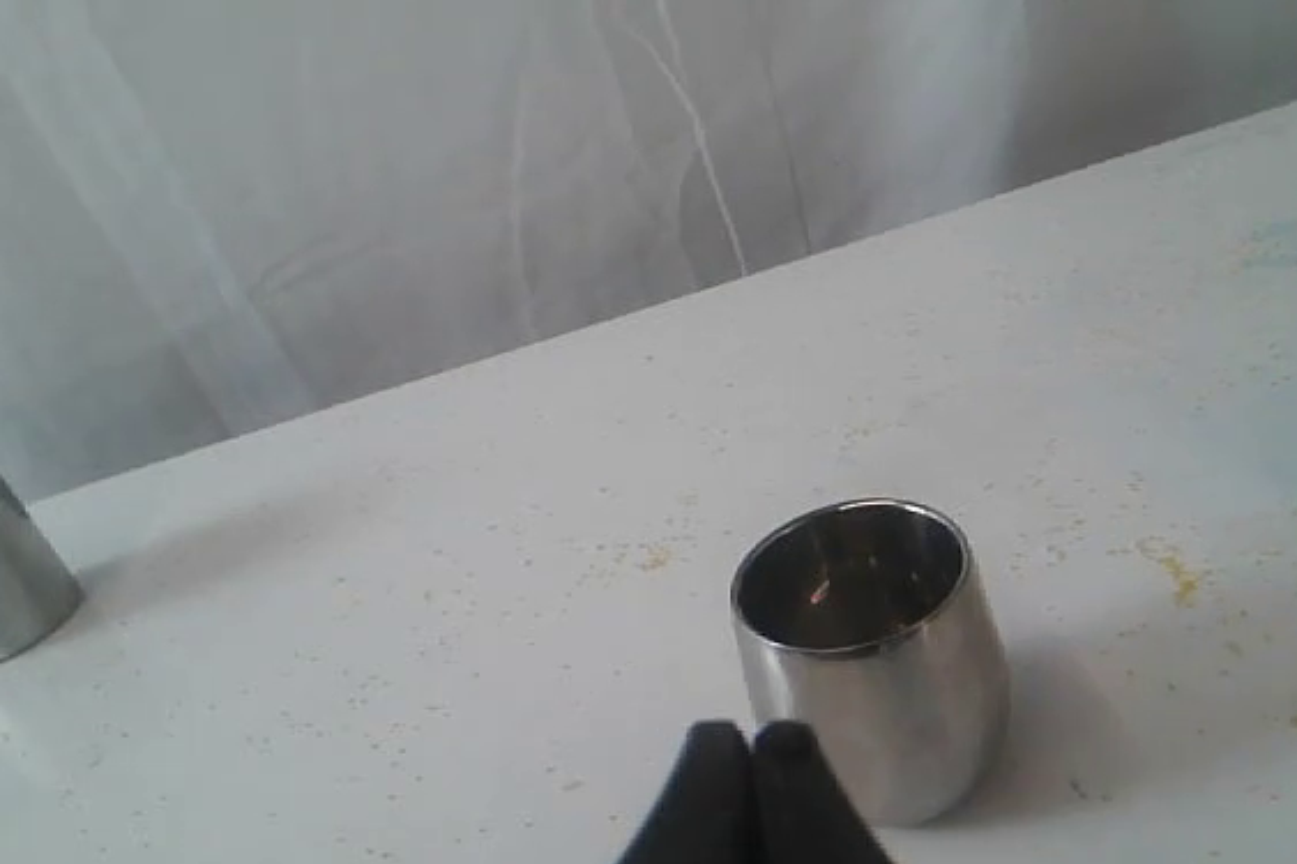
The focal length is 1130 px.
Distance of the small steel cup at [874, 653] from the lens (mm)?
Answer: Roughly 286 mm.
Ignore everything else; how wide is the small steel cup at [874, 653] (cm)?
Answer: Roughly 7.2 cm.
